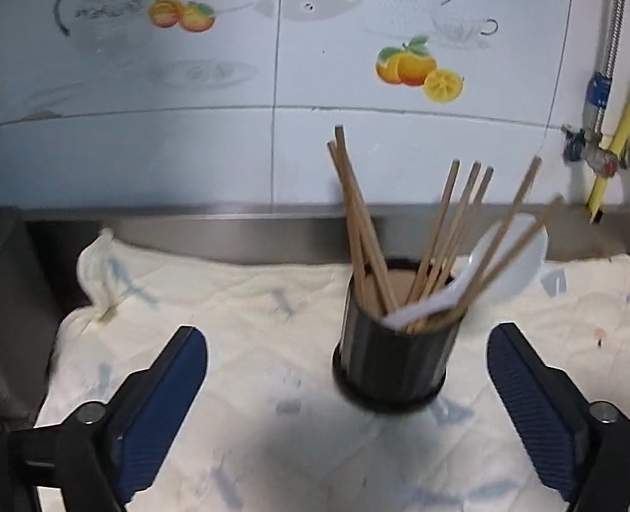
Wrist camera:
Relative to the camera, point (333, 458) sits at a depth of 0.314 m.
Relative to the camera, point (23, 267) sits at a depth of 0.323 m.
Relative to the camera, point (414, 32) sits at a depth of 0.349 m.
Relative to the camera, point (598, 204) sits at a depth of 0.477 m.
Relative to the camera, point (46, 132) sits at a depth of 0.357 m.
